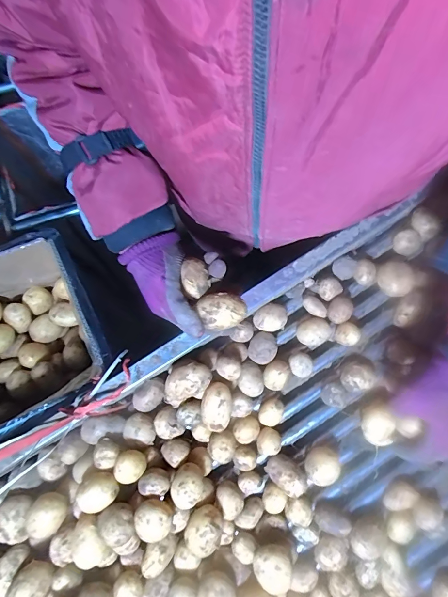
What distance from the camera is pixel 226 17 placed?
0.552ft

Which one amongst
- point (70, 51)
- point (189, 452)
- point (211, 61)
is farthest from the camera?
point (189, 452)

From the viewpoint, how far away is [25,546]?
44.6 centimetres

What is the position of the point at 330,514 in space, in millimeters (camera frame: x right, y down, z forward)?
(140, 283, 467)

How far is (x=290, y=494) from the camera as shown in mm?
458

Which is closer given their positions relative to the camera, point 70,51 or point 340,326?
point 70,51

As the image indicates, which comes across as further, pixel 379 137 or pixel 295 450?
pixel 295 450

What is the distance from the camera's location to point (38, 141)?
82.7cm

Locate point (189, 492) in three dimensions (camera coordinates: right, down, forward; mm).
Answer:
(-41, 234, 432)

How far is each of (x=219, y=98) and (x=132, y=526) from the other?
1.477 ft

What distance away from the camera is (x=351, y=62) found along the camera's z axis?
0.18 meters

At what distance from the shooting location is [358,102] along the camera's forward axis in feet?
0.65

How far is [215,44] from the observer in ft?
0.59

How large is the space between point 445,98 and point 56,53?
1.015 ft

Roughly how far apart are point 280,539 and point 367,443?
0.17 meters

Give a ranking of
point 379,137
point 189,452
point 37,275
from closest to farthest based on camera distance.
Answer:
point 379,137
point 189,452
point 37,275

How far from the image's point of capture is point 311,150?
0.24 metres

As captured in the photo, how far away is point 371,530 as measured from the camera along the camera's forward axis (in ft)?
1.50

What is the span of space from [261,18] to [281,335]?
1.362 feet

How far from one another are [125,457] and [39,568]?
0.16 m

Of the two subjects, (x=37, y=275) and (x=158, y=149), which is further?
(x=37, y=275)

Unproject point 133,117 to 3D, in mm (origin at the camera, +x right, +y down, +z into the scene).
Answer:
(-67, -133, 262)

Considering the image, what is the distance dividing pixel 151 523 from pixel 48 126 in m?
0.44
